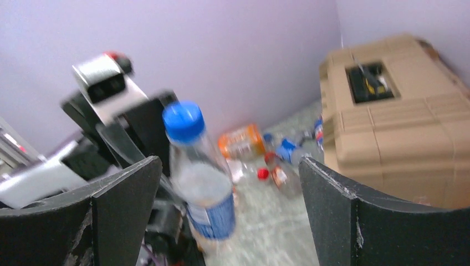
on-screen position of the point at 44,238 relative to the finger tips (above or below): below
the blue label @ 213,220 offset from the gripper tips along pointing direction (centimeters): 1.1
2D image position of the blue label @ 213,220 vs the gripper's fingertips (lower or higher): lower
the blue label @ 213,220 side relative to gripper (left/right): left
